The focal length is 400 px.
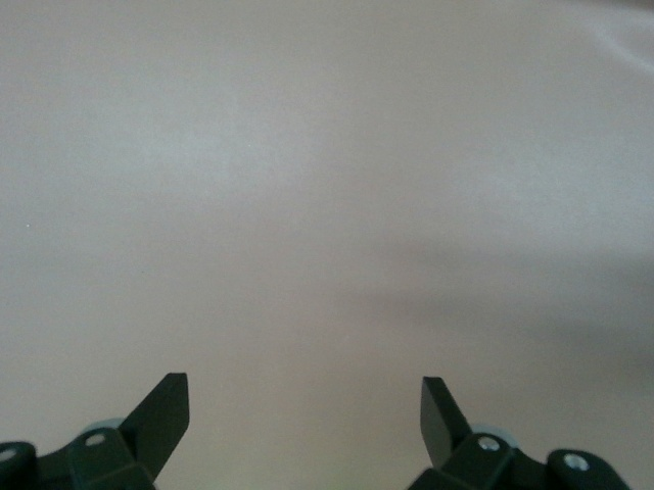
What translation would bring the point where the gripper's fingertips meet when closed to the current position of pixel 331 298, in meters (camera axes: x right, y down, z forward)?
(0.013, 0.019, 0.490)

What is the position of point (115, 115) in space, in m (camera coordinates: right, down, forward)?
(-0.339, -0.211, 0.621)

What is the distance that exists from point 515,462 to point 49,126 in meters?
0.761

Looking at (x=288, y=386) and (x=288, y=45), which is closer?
(x=288, y=45)

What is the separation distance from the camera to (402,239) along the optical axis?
642mm

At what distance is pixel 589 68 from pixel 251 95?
20.70 inches

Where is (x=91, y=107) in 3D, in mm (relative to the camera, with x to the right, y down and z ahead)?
(-377, -224, 620)

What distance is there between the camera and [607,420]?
2.216 ft

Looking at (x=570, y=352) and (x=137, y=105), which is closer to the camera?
(x=137, y=105)

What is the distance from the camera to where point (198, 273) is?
0.650m

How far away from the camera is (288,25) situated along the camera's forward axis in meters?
0.604

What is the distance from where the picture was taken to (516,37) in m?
0.605

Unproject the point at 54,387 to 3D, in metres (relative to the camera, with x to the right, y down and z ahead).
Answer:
(-0.473, 0.237, 0.674)

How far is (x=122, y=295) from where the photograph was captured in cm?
65.5

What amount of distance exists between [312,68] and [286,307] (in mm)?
382

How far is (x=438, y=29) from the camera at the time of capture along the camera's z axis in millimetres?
604

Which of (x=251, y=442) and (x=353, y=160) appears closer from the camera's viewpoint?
(x=353, y=160)

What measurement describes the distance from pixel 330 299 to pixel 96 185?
422 mm

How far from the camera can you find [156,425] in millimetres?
123

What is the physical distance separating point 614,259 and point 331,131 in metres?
0.507

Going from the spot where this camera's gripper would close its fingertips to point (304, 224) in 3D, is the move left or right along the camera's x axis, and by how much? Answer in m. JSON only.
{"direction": "left", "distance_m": 0.032}

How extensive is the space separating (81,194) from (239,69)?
32.5 centimetres

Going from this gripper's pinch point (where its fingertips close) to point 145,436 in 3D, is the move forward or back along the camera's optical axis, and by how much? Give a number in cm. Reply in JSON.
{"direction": "back", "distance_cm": 4.7}

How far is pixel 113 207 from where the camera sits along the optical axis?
63.8 centimetres

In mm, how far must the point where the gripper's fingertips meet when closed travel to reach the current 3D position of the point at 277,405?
558
